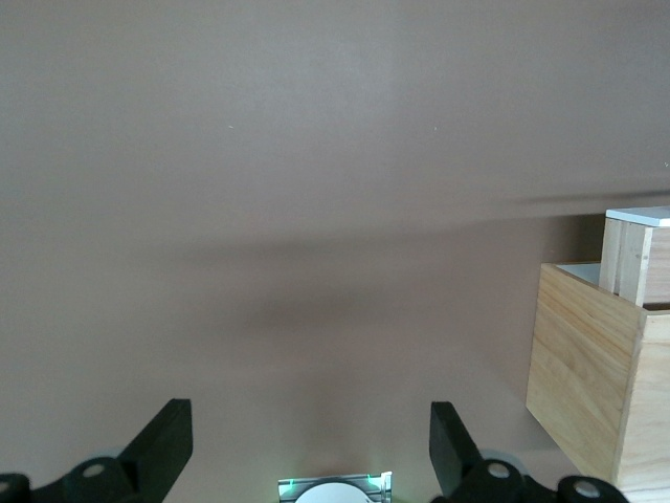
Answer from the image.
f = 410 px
Measured from the camera, point <593, 356> is 20.2 inches away.
The depth at point <322, 152> is 21.8 inches.
Along the camera's viewing axis, point <54, 83> is 19.9 inches out.
